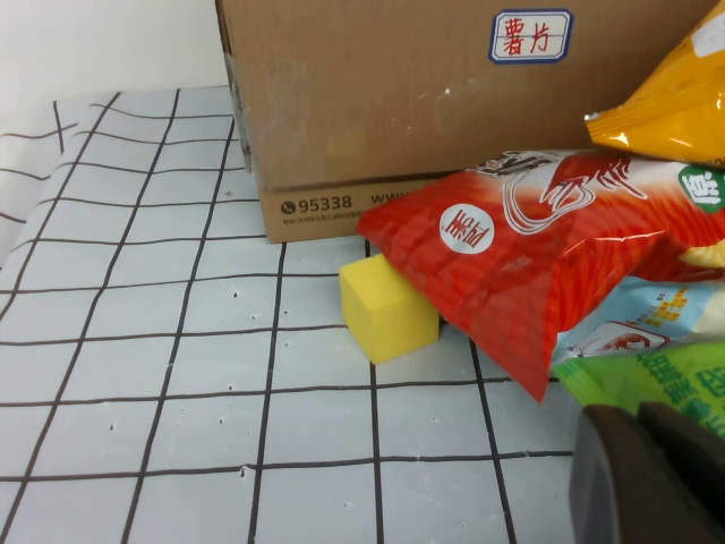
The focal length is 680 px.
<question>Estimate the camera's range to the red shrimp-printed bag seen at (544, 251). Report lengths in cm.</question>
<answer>23.4 centimeters</answer>
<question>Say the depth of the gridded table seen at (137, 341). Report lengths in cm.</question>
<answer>32.8 centimeters</answer>
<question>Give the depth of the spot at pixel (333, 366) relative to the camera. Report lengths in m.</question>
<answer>0.308 meters</answer>
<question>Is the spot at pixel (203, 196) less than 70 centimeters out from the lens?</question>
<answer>Yes</answer>
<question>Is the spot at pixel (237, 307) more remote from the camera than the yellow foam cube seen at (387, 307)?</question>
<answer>Yes</answer>
